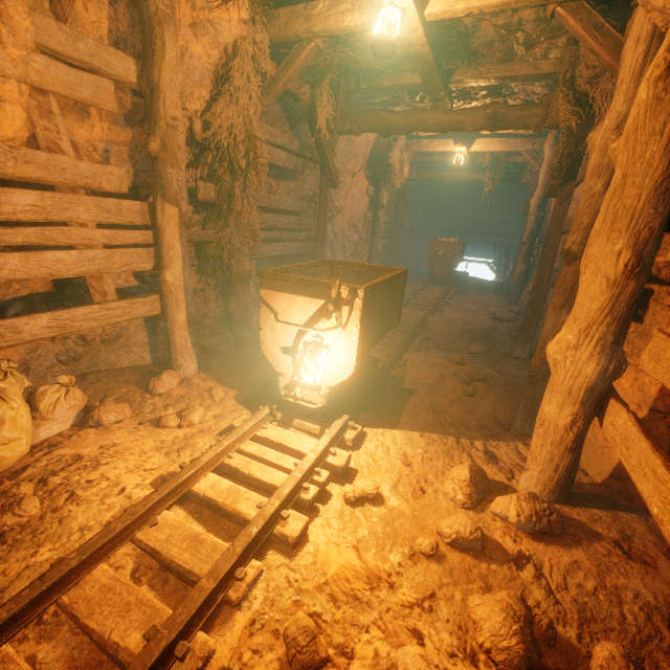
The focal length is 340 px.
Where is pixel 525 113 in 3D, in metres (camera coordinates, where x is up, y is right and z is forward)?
(3.44, 2.95, 5.21)

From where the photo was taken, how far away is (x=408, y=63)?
5.46 m

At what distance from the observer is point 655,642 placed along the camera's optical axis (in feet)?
5.87

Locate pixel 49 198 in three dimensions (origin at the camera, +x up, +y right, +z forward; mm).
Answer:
(1168, -2440, 2865)

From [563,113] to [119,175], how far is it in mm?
4843

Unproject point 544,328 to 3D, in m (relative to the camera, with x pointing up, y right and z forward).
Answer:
(0.07, 2.15, 3.43)

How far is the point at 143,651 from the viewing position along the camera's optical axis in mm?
1453

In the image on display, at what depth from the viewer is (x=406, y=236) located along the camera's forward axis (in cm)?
1551

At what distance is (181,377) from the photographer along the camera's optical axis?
13.8 feet

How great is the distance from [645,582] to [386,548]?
1.54 meters

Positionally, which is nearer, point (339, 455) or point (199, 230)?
point (339, 455)

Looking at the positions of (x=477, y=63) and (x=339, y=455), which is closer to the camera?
(x=339, y=455)

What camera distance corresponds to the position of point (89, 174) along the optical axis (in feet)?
10.1

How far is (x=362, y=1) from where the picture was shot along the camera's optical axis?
3617 mm

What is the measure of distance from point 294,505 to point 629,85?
4228mm

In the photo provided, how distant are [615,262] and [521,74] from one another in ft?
13.7

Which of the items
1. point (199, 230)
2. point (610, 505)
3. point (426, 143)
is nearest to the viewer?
point (610, 505)

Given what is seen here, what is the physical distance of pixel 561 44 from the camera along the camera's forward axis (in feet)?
15.1

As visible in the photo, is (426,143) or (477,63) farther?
(426,143)

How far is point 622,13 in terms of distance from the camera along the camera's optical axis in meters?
3.82

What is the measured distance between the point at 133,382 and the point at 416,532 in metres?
3.55

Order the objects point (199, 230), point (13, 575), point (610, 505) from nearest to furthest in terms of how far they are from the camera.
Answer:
point (13, 575)
point (610, 505)
point (199, 230)

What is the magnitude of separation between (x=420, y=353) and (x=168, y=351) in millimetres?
3719
